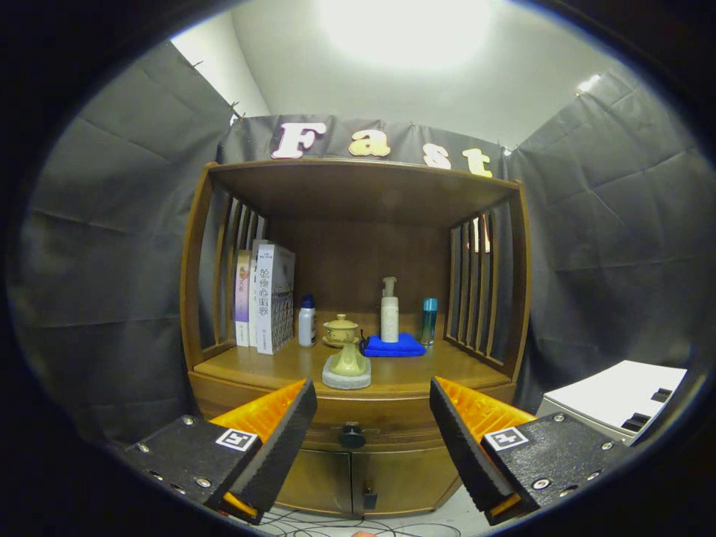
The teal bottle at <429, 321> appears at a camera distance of 55.9 cm.
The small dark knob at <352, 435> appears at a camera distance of 26.5 cm.
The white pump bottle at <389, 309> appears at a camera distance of 56.7 cm.
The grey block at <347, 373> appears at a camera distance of 32.2 cm.
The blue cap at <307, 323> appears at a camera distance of 51.8 cm.
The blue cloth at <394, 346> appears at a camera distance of 49.6 cm.
